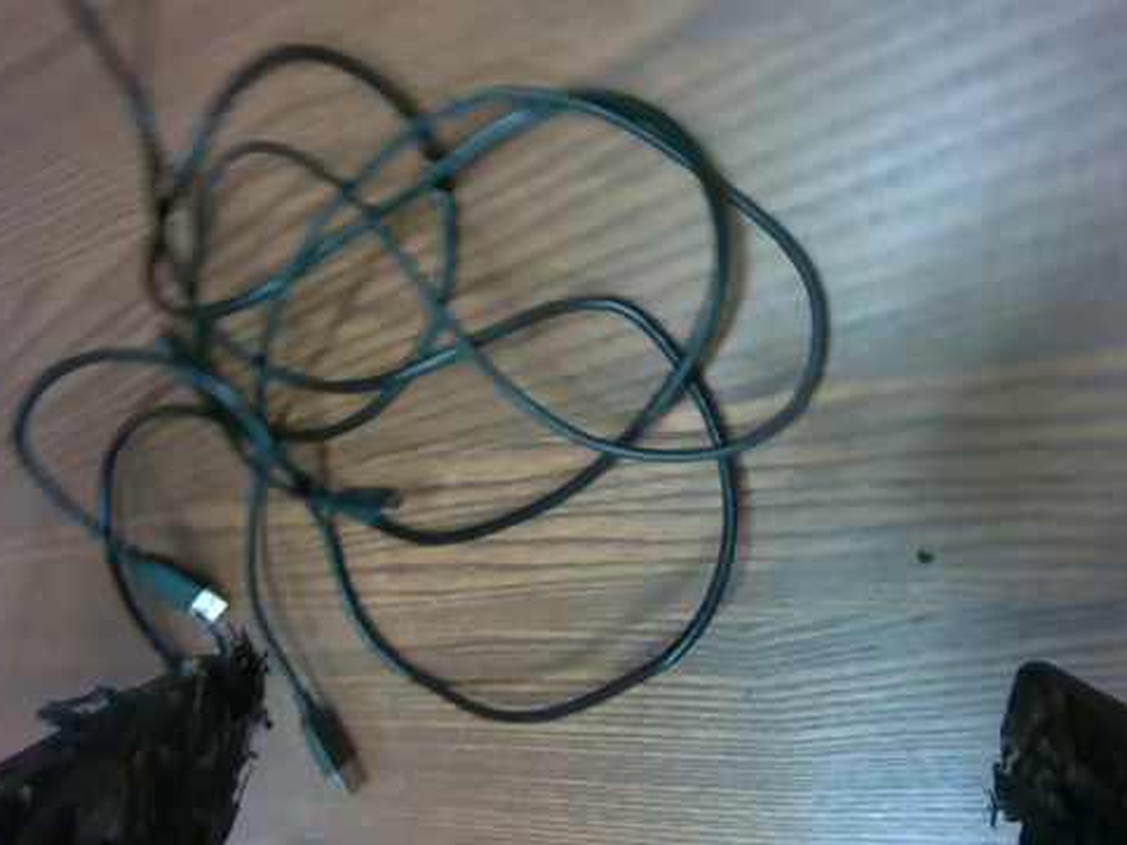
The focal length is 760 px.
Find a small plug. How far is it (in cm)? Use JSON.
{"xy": [327, 738], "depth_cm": 32.8}
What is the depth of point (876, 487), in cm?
23.0
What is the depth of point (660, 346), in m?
0.245
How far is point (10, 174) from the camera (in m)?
0.351
